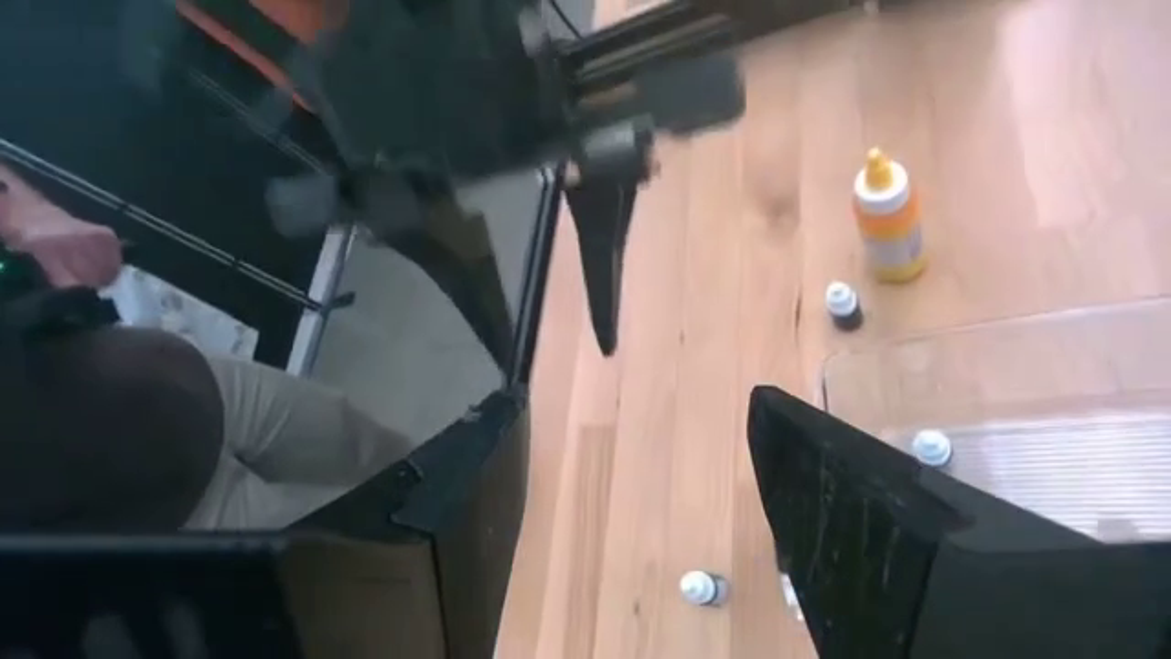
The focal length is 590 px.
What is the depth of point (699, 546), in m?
0.392
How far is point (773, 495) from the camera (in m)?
0.095
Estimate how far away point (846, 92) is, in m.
0.478
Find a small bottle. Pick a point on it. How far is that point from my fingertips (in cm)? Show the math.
Where the fingertips would meet: pixel (640, 426), depth ≈ 10.9 cm
Small bottle: pixel (884, 198), depth ≈ 32.5 cm
Ahead = object depth - fingertip depth = 32.5 - 10.9 = 21.6 cm
Right of the fingertips ≈ 15.7 cm
Down from the fingertips ≈ -8.9 cm
Total distance = sqrt(ahead^2 + right^2 + down^2) = sqrt(21.6^2 + 15.7^2 + (-8.9)^2) = 28.1 cm
